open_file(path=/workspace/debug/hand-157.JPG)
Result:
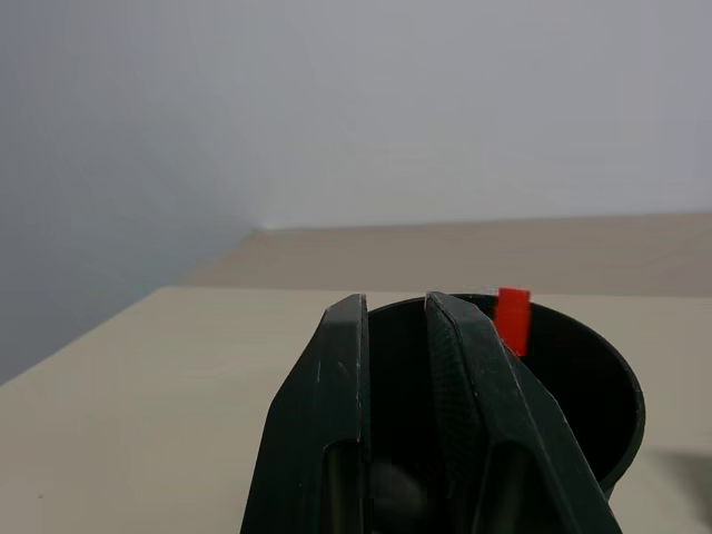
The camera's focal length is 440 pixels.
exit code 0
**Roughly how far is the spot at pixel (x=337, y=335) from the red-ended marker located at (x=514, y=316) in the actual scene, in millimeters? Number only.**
83

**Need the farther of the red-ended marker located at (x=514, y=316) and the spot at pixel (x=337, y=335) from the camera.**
red-ended marker located at (x=514, y=316)

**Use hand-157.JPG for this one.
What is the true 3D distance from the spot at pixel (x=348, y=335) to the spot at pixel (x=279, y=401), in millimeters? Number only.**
16

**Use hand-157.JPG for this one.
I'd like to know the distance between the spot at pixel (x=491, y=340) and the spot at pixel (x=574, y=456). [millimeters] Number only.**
21

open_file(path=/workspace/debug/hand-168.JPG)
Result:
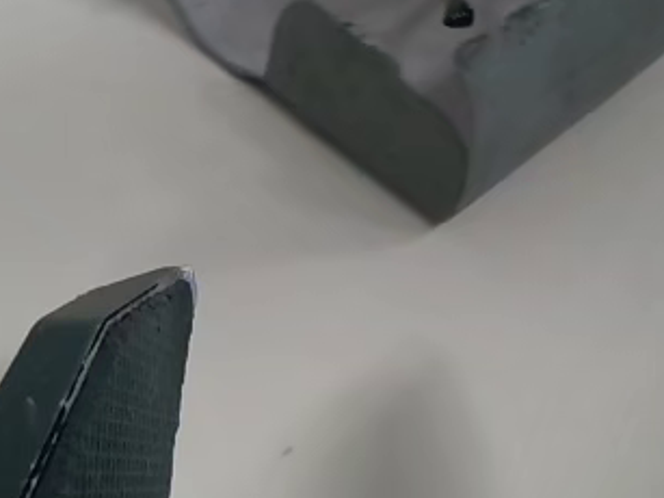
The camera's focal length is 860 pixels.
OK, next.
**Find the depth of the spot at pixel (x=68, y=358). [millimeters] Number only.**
74

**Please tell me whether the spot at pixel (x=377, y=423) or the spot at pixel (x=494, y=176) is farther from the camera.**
spot at pixel (x=494, y=176)

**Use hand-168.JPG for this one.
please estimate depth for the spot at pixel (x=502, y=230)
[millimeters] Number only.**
170

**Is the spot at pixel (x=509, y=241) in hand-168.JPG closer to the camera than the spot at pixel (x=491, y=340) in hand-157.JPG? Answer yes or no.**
No.

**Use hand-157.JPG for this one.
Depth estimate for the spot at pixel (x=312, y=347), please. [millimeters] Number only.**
74

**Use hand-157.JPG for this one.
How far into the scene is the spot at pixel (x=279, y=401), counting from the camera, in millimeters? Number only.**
65

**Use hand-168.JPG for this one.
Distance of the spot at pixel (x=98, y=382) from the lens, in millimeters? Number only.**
74

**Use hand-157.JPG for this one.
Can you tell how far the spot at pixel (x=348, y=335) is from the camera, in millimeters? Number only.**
75

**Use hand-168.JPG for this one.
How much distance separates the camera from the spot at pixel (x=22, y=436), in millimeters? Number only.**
66

